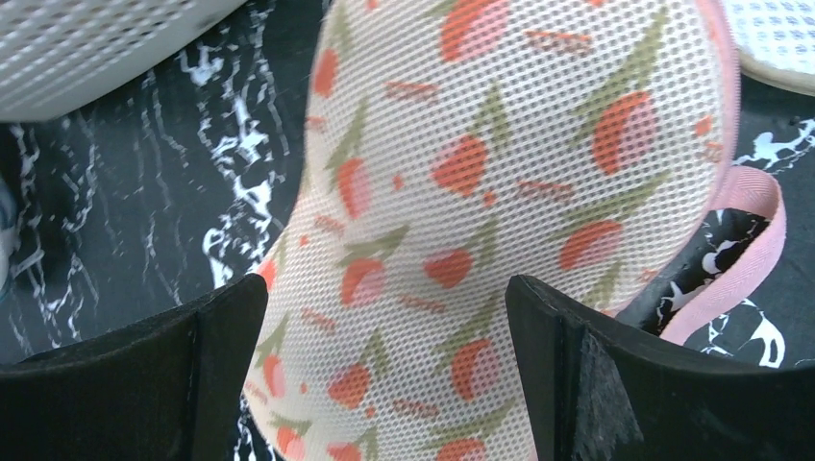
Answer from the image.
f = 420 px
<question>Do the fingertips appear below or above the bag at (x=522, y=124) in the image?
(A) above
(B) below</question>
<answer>(B)</answer>
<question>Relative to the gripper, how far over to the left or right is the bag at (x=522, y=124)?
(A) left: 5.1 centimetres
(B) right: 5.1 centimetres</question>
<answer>(B)</answer>
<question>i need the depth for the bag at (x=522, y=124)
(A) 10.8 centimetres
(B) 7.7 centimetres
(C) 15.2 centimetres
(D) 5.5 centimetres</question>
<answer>(C)</answer>
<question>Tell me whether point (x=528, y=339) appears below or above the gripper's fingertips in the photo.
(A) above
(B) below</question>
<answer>(B)</answer>
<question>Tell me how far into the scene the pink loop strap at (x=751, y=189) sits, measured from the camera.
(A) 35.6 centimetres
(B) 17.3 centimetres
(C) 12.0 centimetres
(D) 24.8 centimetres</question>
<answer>(B)</answer>
